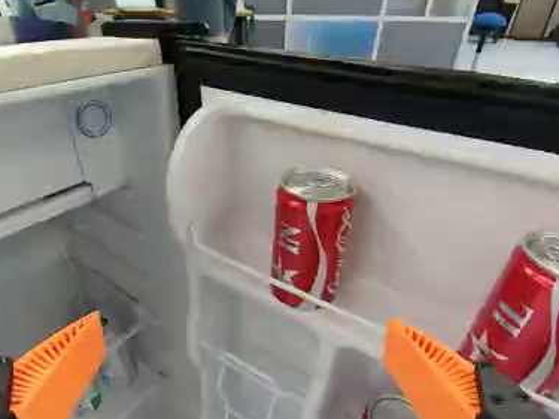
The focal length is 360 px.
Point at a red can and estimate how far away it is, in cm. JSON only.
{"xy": [315, 197], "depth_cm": 23.9}
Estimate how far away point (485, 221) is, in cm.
23.3
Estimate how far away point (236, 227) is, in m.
0.359
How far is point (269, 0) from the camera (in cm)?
305.4
